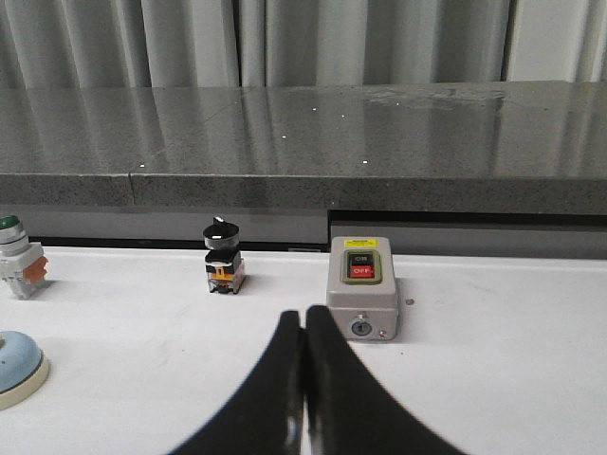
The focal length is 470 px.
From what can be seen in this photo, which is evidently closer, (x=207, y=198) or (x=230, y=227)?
(x=230, y=227)

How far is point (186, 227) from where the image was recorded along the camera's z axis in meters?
0.550

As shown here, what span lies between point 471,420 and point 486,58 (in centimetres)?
89.5

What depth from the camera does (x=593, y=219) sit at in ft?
1.610

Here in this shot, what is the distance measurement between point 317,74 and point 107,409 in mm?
907

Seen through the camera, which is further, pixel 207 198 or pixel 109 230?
pixel 109 230

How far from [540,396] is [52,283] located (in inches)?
18.38

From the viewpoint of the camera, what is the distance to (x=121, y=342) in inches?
16.07

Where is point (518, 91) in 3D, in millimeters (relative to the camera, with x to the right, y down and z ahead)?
(424, -243, 916)

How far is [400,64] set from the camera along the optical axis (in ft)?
3.522

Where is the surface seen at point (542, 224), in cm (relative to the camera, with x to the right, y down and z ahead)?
(25.7, 0.8, 50.1)

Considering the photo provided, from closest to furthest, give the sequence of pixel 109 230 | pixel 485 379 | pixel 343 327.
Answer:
pixel 485 379 → pixel 343 327 → pixel 109 230

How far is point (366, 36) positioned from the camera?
1.020 metres

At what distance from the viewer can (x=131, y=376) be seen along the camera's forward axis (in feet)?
1.214

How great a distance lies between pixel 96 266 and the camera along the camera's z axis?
52.9cm

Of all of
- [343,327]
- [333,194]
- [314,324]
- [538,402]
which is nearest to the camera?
[314,324]

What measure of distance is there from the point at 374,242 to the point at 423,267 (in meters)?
0.086

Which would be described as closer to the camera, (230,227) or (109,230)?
(230,227)

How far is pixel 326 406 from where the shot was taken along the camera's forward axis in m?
0.073

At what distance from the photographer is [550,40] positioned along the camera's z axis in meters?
0.975

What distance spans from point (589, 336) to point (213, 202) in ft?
1.245

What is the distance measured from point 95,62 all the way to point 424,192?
95.3 cm

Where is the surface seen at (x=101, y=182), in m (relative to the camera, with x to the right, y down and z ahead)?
(-0.222, -0.038, 0.527)
